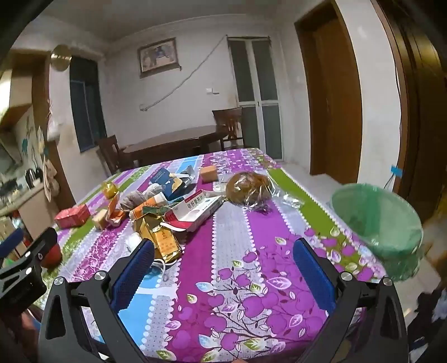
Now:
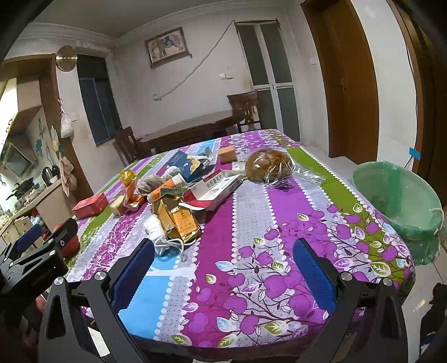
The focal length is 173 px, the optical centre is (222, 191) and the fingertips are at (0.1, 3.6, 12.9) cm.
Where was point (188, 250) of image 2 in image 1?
[169, 270]
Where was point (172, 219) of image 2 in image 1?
[153, 239]
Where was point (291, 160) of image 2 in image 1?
[271, 183]
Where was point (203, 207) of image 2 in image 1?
[184, 229]
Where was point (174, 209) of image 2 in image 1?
[155, 228]
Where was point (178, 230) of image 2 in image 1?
[159, 250]
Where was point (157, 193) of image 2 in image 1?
[139, 211]
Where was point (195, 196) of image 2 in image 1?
[176, 216]
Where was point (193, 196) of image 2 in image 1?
[174, 216]
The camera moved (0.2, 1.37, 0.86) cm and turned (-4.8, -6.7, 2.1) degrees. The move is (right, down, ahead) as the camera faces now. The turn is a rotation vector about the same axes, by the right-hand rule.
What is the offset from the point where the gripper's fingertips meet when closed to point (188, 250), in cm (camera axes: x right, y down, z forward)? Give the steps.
In image 1: (169, 270)
Lens distortion: too large to triangulate
Depth ≈ 21.7 cm
Right of the camera ≈ -4.6 cm
Down from the camera ≈ 7.9 cm
From the fingertips = (right, down, depth) - fingertips = (-4.6, 7.9, 21.7) - (0.1, 3.6, 12.9) = (-4.7, 4.3, 8.8) cm
Would closing now pinch that exact spot? no
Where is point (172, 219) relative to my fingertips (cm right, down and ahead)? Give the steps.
In image 1: (153, 239)
Lens distortion: small
With the camera's turn undone = (153, 239) rotated by (4.8, 6.7, -2.1) degrees = (178, 224)
Parallax in x = 178 - 172 = 6 px, too small to triangulate
Depth ≈ 23.1 cm
Right of the camera ≈ -7.0 cm
Down from the camera ≈ 4.0 cm
From the fingertips = (right, down, depth) - fingertips = (-7.0, 4.0, 23.1) - (0.1, 3.6, 12.9) = (-7.1, 0.4, 10.2) cm
Would closing now pinch that exact spot? no
